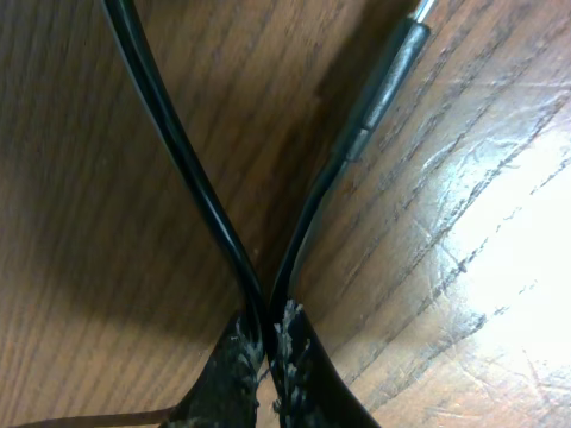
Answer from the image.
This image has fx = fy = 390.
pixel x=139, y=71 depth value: 79 mm
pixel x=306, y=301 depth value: 95 mm
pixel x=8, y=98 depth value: 87 mm
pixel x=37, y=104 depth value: 87 mm
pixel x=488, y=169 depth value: 78 mm
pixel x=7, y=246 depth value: 104 mm
